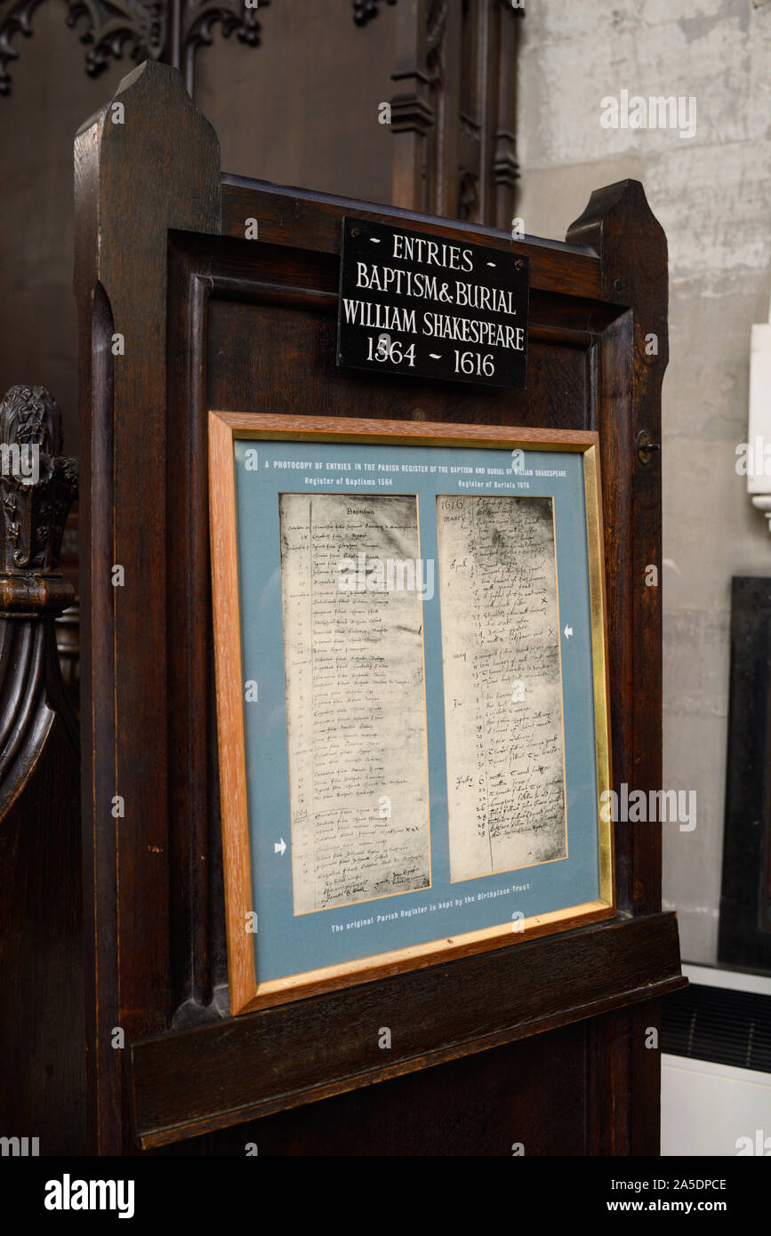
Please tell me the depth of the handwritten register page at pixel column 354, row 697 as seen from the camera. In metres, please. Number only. 1.43
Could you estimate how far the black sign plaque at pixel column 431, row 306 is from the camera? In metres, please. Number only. 1.48
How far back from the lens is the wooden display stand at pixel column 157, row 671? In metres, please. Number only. 1.33
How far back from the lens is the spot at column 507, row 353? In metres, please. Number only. 1.53
